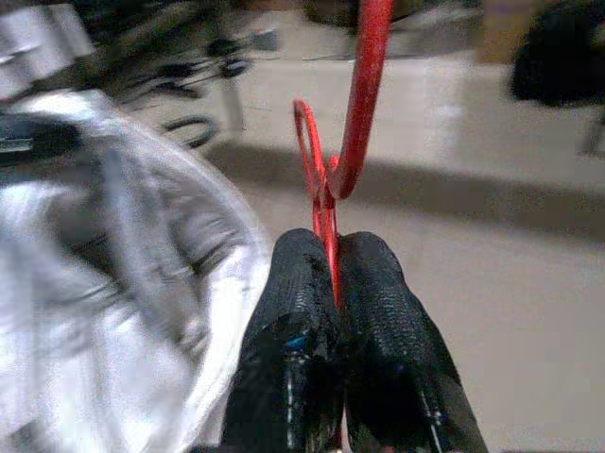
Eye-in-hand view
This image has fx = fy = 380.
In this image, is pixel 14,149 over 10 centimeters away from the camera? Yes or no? Yes.
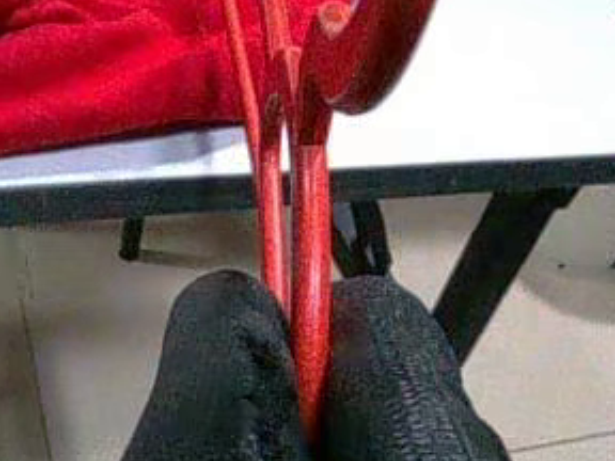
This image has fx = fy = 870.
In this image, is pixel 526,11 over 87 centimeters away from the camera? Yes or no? No.
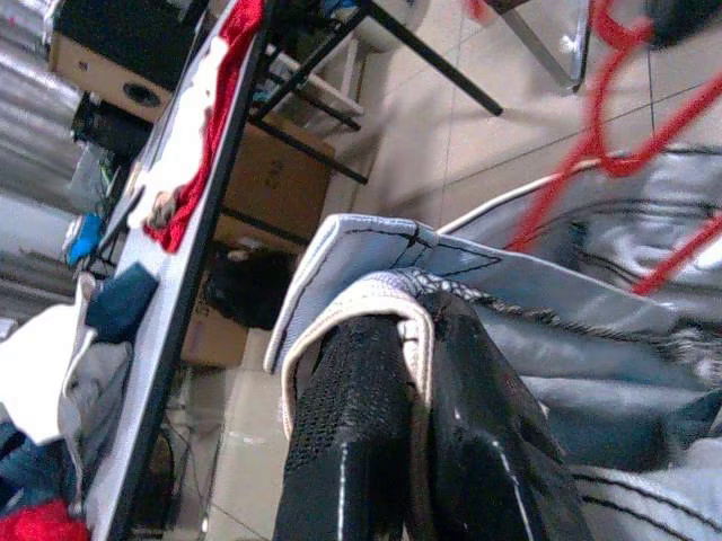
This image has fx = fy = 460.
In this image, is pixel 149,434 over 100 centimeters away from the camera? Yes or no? No.
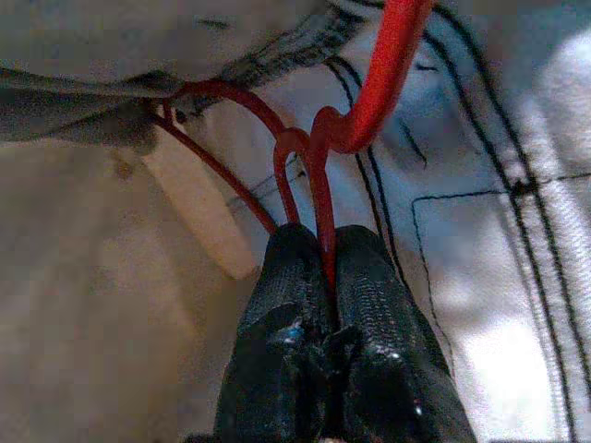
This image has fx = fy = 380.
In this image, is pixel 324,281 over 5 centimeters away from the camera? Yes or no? Yes.
